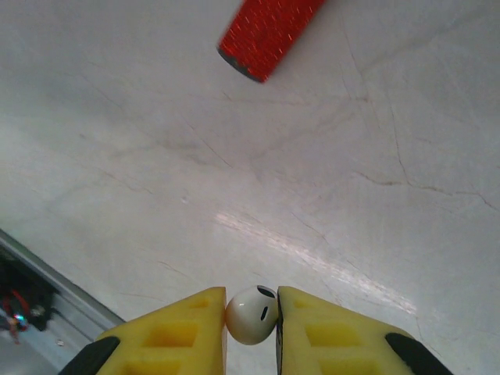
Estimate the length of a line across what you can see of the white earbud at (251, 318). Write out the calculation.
Actual size ≈ 1.5 cm
Opposite edges: (251, 287), (251, 344)
Size in pixels = 344 - 287 = 57 px
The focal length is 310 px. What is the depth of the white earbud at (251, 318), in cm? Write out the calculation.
Distance = focal length × actual size / size in pixels = 310 × 1.5 / 57 = 8.2 cm
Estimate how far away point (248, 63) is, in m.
0.182
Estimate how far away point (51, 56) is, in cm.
30.9
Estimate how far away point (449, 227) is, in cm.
18.0
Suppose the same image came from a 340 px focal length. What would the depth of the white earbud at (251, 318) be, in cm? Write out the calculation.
Distance = focal length × actual size / size in pixels = 340 × 1.5 / 57 = 8.9 cm
